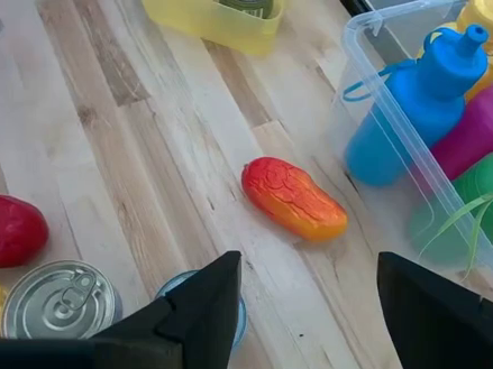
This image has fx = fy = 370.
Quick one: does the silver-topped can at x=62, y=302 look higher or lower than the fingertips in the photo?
lower

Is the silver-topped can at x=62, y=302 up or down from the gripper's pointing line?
down

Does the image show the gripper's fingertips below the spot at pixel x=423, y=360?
no

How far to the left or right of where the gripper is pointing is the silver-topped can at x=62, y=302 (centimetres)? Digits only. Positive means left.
19.0

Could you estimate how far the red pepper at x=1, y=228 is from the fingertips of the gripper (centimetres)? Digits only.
31.1

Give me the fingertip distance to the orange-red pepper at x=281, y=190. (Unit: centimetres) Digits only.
25.3

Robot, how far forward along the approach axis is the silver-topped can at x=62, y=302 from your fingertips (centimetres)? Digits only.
15.9

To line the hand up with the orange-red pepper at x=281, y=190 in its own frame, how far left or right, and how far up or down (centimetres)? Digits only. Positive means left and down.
(0.7, 5.8)

